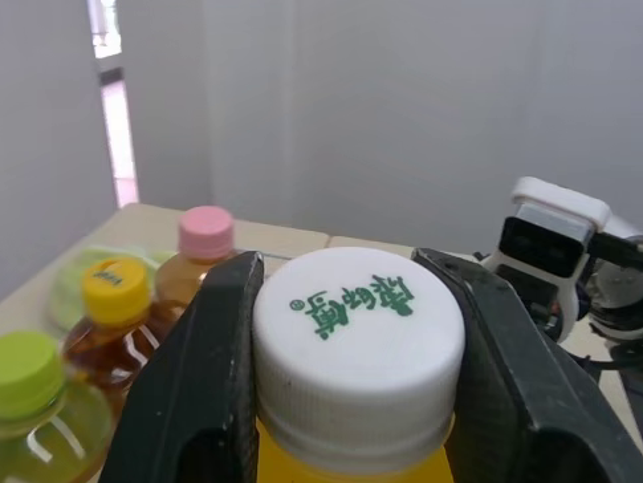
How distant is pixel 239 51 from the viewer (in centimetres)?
92.6

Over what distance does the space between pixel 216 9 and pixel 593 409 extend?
2.985 ft

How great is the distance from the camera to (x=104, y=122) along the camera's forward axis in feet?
2.886

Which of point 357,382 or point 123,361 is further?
point 123,361

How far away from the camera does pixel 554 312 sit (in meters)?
0.268

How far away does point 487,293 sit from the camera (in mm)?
80

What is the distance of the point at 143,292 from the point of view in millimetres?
241

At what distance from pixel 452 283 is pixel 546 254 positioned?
0.188 m

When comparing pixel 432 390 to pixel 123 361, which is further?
pixel 123 361

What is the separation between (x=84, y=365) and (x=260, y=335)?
0.197m

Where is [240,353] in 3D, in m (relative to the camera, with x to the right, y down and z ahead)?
(-0.010, 0.014, 0.067)

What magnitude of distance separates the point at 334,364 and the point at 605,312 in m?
0.353

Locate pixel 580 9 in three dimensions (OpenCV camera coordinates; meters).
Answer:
(0.424, -0.380, 0.854)

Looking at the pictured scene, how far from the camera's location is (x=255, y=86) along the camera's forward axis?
998 millimetres

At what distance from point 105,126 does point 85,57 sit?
12.1 centimetres

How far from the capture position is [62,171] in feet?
2.724

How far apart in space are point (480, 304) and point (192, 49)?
895mm

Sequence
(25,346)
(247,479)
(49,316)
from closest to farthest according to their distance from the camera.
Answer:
(247,479) → (25,346) → (49,316)

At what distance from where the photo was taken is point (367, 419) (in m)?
0.069

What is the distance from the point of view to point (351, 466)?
0.074m

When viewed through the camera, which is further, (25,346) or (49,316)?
(49,316)

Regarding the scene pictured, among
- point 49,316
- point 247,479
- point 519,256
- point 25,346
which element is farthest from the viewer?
point 49,316

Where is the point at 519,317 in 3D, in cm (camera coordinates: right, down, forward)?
(2.7, 1.0, 7.4)
